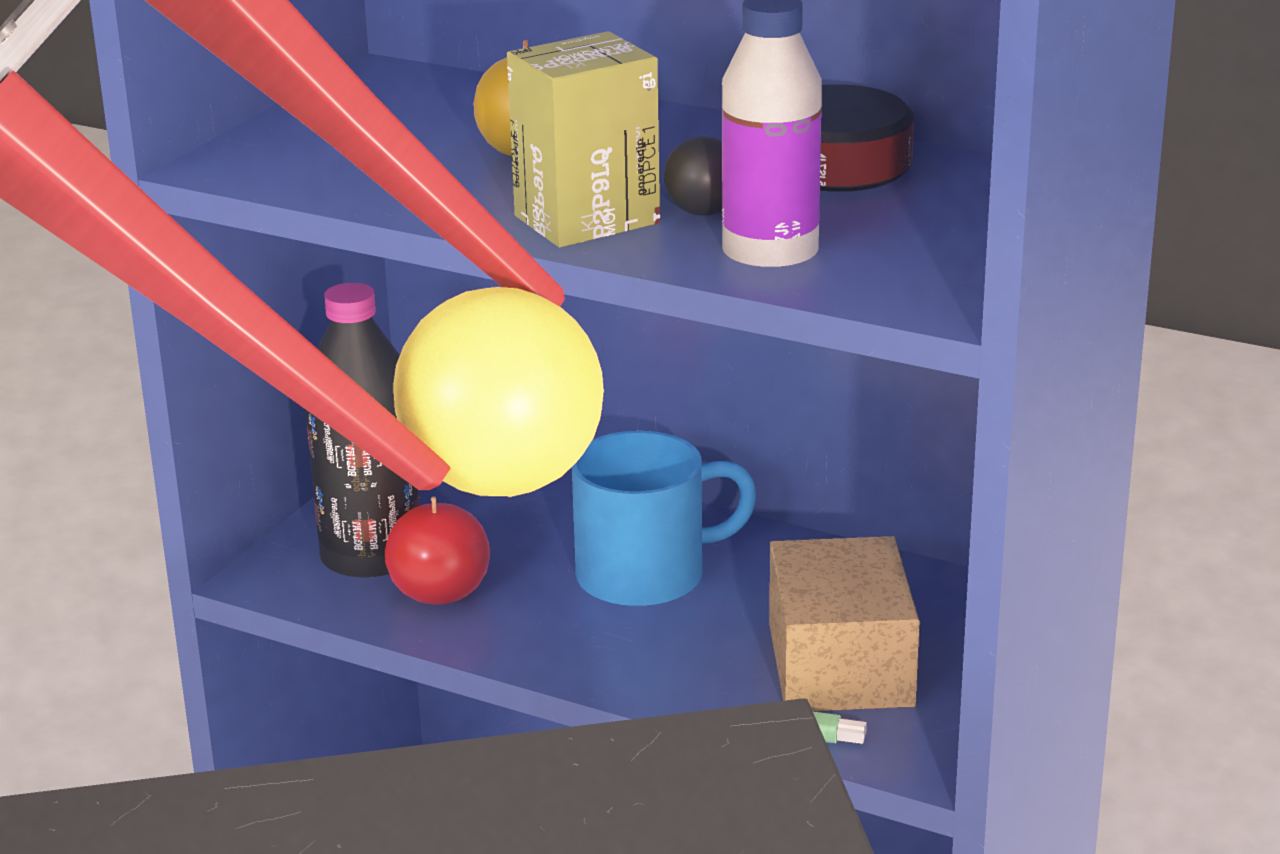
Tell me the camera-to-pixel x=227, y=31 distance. approx. 45.9 centimeters
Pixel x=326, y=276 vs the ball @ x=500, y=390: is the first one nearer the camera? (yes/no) no
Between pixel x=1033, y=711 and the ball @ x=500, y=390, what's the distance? approx. 88.0 centimeters
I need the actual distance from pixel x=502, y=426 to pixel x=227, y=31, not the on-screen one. approx. 9.6 centimeters
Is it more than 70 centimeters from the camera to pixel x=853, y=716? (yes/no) yes
